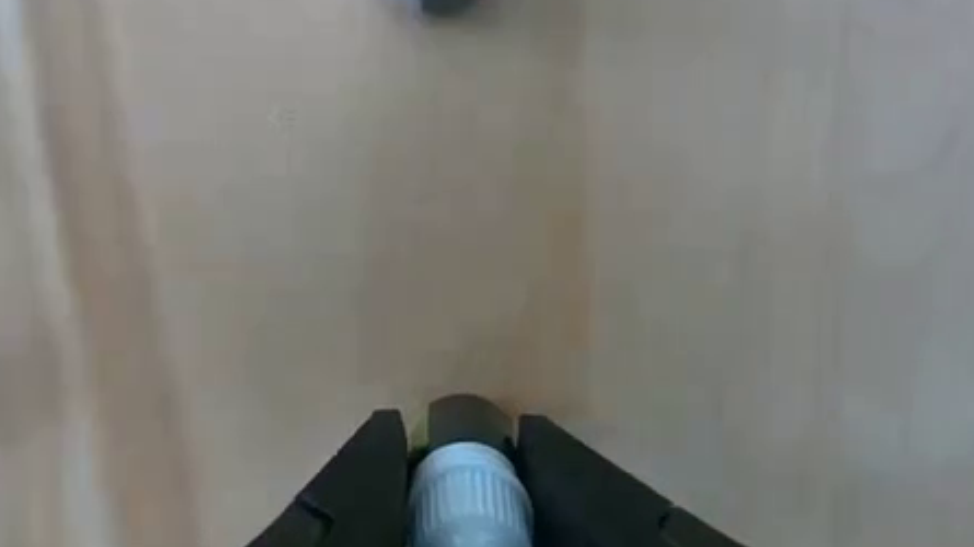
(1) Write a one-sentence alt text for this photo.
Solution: Black gripper fingers hold an object with a pale, ridged, rounded part above a light wooden surface.
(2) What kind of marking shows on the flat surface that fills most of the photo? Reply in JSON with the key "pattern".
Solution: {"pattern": "wood grain"}
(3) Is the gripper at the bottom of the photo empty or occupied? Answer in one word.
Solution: Occupied
